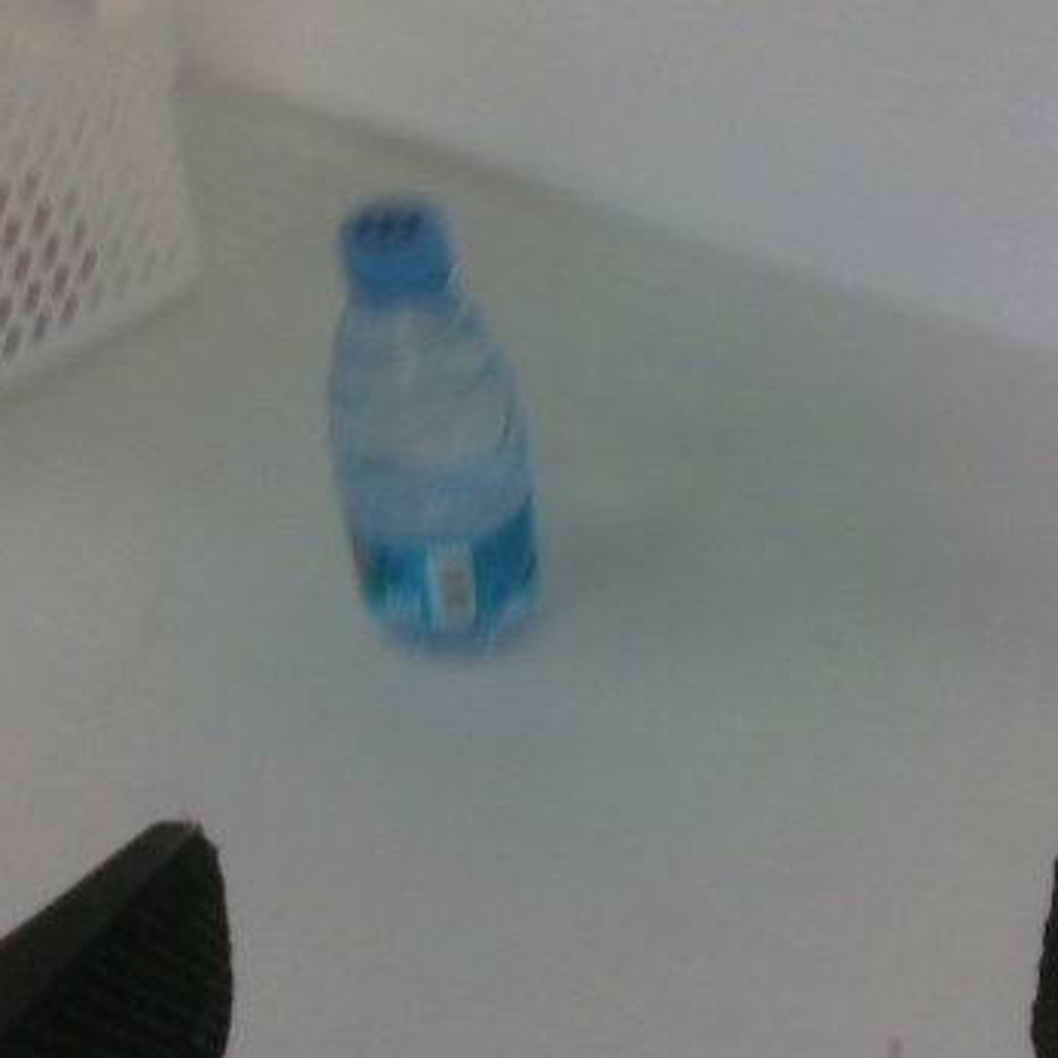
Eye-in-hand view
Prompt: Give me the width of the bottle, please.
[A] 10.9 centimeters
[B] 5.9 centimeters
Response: B

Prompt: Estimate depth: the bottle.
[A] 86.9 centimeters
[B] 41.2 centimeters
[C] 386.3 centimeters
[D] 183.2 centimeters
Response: B

